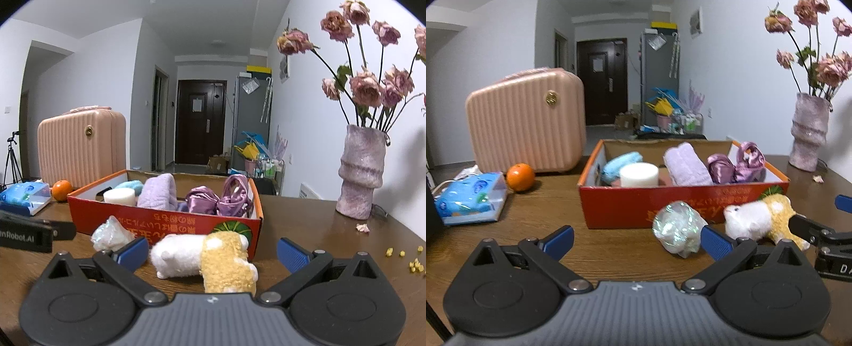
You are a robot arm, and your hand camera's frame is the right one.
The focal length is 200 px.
How far from the camera would you say the pink ribbed case at pixel [527, 121] is?
Answer:
The pink ribbed case at pixel [527, 121] sits 376 mm from the camera.
Verify: the spot at pixel [512, 64] has smaller depth from the camera than the white-and-yellow plush toy at pixel [763, 218].
Answer:
No
Tell which is farther away: the rolled lilac towel at pixel [686, 165] or the iridescent soft pouch at pixel [676, 230].
Answer:
Of the rolled lilac towel at pixel [686, 165] and the iridescent soft pouch at pixel [676, 230], the one sitting further away is the rolled lilac towel.
What's the straight distance from the iridescent soft pouch at pixel [676, 230] over to the pink ribbed case at pixel [527, 121]?
Answer:
Going straight from the iridescent soft pouch at pixel [676, 230] to the pink ribbed case at pixel [527, 121] covers 376 mm.
